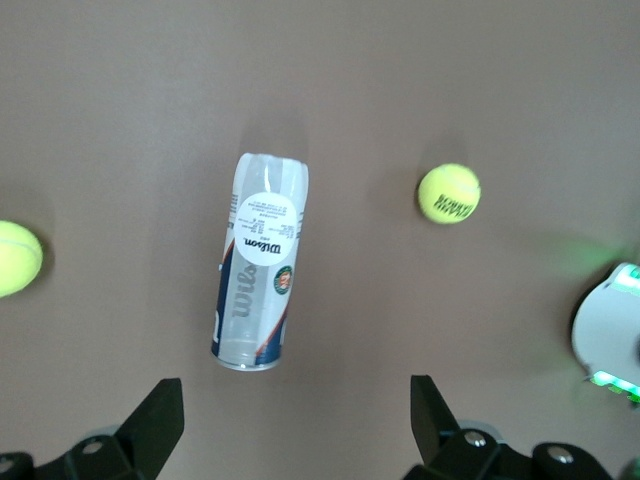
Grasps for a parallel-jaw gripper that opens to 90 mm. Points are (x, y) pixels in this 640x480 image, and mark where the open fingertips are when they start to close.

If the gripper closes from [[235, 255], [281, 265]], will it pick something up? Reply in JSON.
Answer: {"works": false, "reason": "too_narrow"}

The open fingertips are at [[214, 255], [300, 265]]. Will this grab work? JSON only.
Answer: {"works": true}

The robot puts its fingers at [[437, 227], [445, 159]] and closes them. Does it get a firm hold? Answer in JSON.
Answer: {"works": true}

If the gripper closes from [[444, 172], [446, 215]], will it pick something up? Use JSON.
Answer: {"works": false, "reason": "too_narrow"}

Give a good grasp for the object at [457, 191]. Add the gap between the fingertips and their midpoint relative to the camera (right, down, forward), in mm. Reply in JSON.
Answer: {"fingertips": [[441, 231], [449, 156]], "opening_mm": 87, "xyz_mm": [145, -56, 456]}

